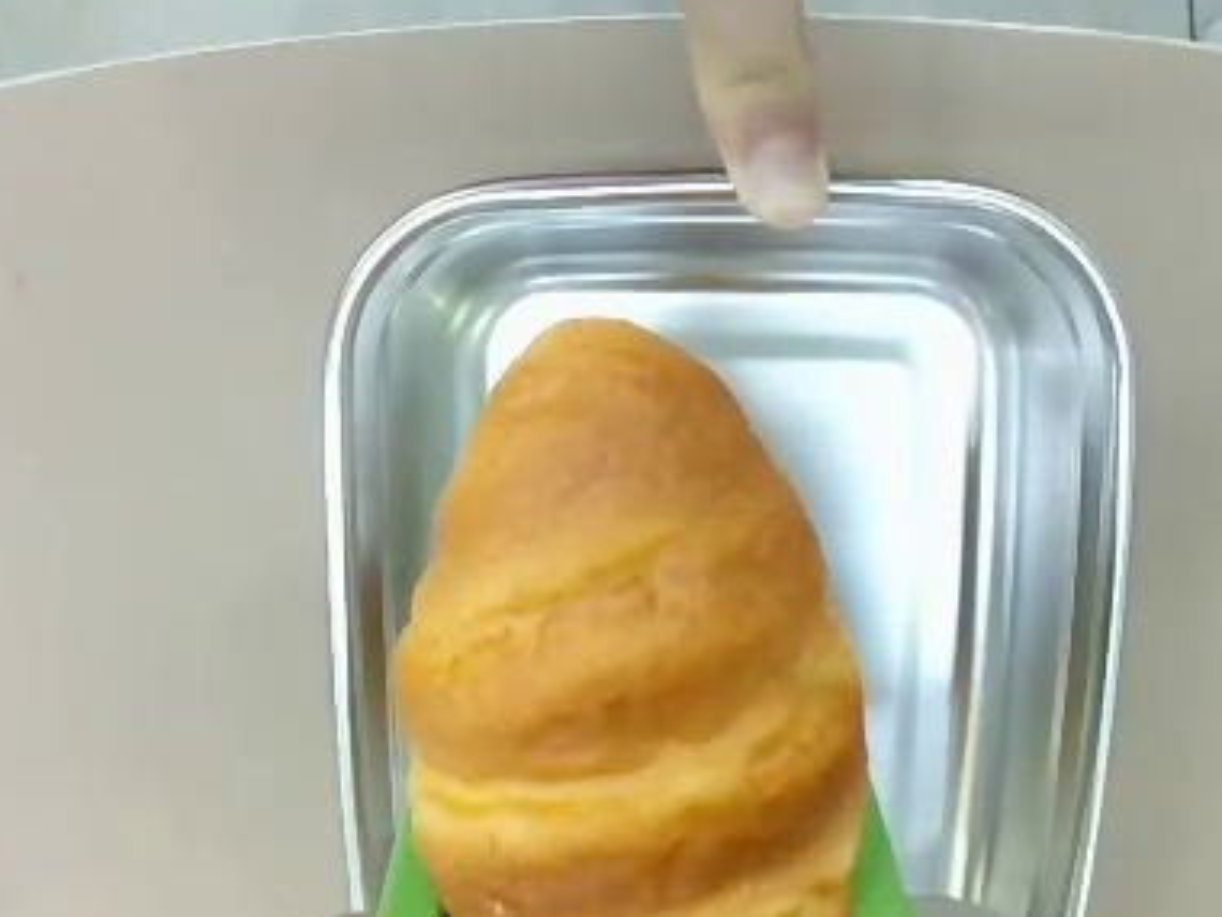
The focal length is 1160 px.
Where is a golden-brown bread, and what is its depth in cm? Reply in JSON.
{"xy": [631, 760], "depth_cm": 10.5}
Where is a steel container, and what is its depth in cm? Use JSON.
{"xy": [1014, 661], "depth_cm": 21.0}
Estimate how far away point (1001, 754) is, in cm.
21.7
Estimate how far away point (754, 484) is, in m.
0.111
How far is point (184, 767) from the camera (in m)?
0.259
